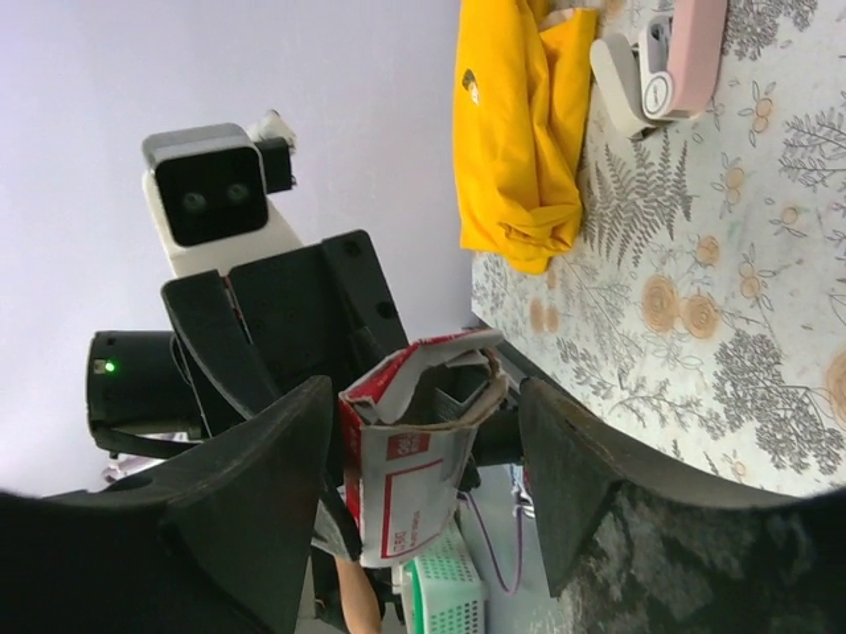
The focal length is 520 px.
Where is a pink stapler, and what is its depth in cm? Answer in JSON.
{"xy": [697, 37], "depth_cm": 27.7}
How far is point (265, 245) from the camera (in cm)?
23.4
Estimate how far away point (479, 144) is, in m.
0.498
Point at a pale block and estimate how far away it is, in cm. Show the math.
Location: (624, 68)
Endpoints: (604, 35), (637, 136)
Apparent size = √((637 - 604)² + (136 - 35)²) = 106 px
Physical size ≈ 6.5 cm
Distance = focal length · physical size / apparent size = 520 · 6.5 / 106 = 31.9 cm
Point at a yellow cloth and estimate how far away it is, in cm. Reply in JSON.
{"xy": [516, 119], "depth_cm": 42.8}
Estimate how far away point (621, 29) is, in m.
0.376
